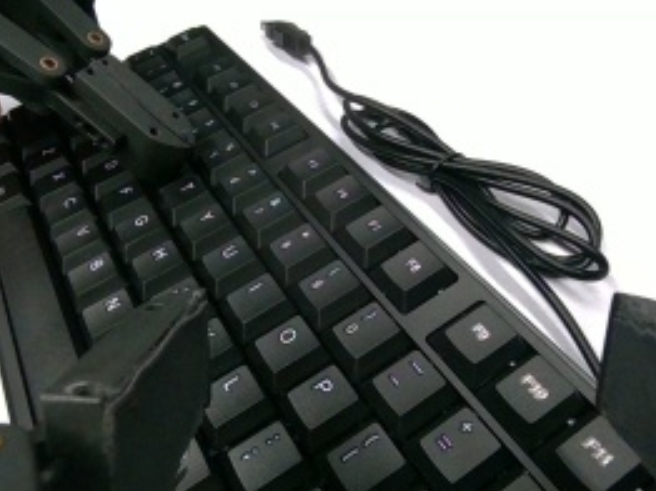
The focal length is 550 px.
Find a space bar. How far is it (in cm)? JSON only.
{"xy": [46, 349], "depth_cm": 15.8}
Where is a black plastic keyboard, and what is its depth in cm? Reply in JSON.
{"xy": [406, 454], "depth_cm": 12.6}
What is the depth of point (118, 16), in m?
0.328
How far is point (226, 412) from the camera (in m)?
0.134
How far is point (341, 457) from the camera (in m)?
0.123
